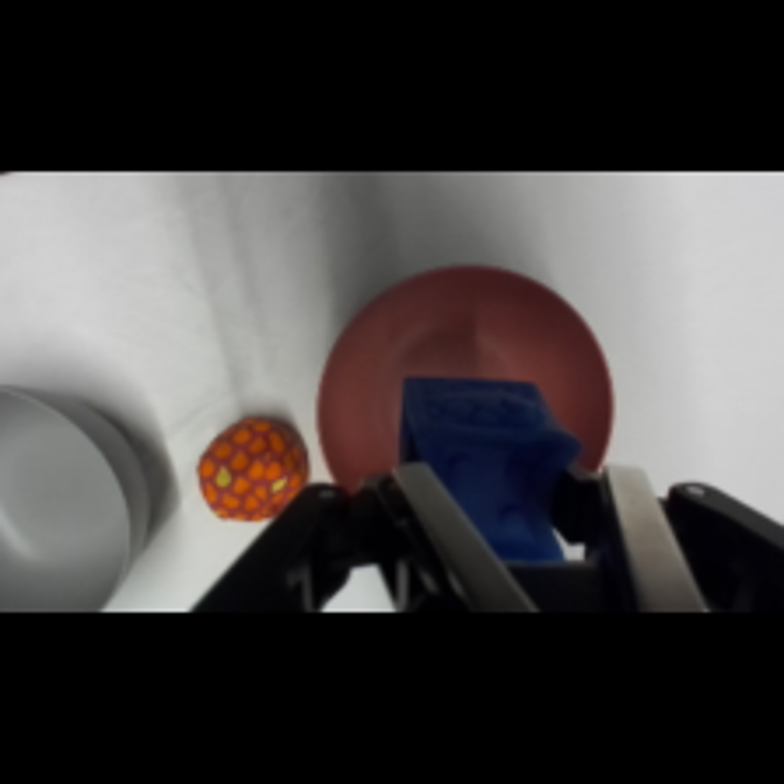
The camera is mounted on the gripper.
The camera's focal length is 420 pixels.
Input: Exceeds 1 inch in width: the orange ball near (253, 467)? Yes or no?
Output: yes
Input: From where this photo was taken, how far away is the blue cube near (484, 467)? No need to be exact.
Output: 5 inches
